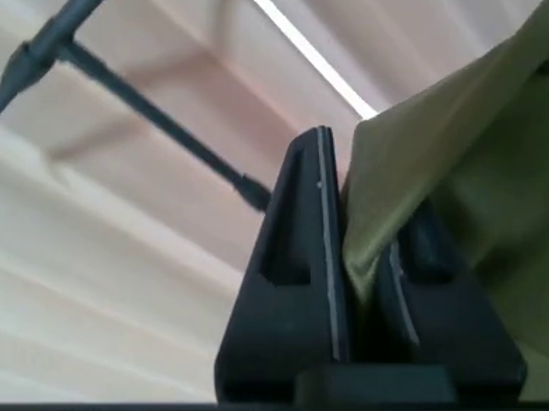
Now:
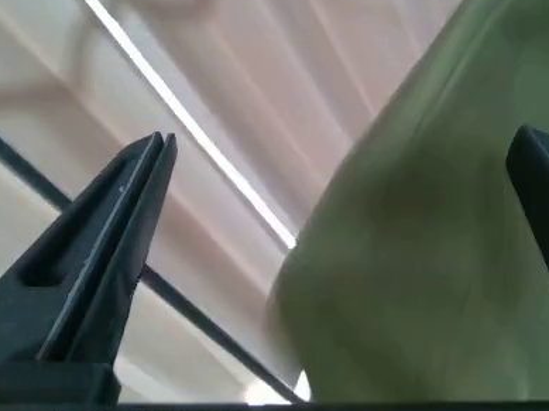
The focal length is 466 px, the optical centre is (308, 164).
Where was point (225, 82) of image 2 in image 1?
[365, 29]
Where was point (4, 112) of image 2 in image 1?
[162, 86]
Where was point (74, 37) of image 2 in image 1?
[214, 4]
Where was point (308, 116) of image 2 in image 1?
[458, 54]
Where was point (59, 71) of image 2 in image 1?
[203, 39]
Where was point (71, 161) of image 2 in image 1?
[223, 126]
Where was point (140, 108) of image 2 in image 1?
[282, 66]
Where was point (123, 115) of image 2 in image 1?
[266, 75]
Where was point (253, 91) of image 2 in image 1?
[396, 34]
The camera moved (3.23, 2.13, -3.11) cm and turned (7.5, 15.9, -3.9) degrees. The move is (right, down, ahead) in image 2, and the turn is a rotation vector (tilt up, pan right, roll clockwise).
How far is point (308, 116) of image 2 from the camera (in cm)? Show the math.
Same point in image 1: (458, 54)
Lens distortion: small
With the camera's turn undone = (458, 54) rotated by (-7.5, -15.9, 3.9) degrees = (327, 126)
Disparity in x = 327 - 308 = 19 px
Pixels from centre = 327 - 308 = 19 px
Depth = (focal length * move right - pixels from centre * move ahead) / disparity = (466 * 3.23 - 19 * (-3.11)) / 19 = (1505.18 - (-59.09)) / 19 = 1564.27 / 19 = 82.3 cm
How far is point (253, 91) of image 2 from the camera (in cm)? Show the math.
Same point in image 1: (396, 34)
Lens distortion: small
With the camera's turn undone = (396, 34) rotated by (-7.5, -15.9, 3.9) degrees = (271, 101)
Disparity in x = 271 - 253 = 18 px
Pixels from centre = 271 - 308 = -37 px
Depth = (focal length * move right - pixels from centre * move ahead) / disparity = (466 * 3.23 - (-37) * (-3.11)) / 18 = (1505.18 - 115.07) / 18 = 1390.11 / 18 = 77.2 cm
